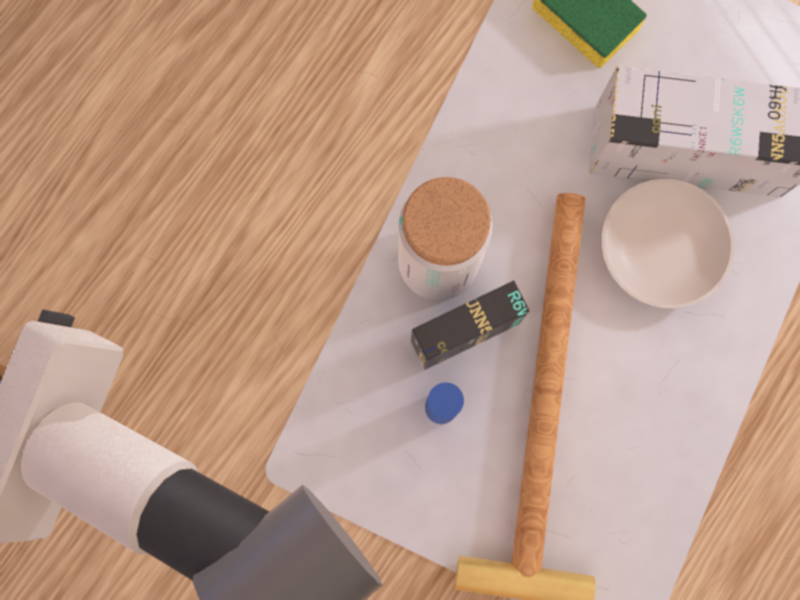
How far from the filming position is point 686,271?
871mm

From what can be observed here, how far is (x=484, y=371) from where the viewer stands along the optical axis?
2.820 feet

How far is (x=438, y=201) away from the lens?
28.81 inches

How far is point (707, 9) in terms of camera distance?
918 millimetres

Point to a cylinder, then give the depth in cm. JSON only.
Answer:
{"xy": [444, 403], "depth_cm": 77.5}

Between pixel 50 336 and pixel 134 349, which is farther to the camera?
pixel 134 349

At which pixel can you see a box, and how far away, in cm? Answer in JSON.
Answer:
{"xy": [469, 325], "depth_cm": 79.1}

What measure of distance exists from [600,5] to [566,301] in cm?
26.6

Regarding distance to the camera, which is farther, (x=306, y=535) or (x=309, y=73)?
(x=309, y=73)

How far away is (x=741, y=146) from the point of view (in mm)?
799

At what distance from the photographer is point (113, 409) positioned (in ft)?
2.805

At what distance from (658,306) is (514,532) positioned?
224 mm

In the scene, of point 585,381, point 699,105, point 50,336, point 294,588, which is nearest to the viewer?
point 294,588

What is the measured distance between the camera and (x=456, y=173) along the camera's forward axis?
89.0 cm

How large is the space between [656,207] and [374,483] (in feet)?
1.117

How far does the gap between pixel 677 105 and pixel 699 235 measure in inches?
5.03

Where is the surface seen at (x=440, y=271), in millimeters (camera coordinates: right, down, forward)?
(30, -21, 745)

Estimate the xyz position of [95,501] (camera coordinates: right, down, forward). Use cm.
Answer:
(-14.0, 9.3, 46.4)

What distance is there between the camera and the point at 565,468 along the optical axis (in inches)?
33.29
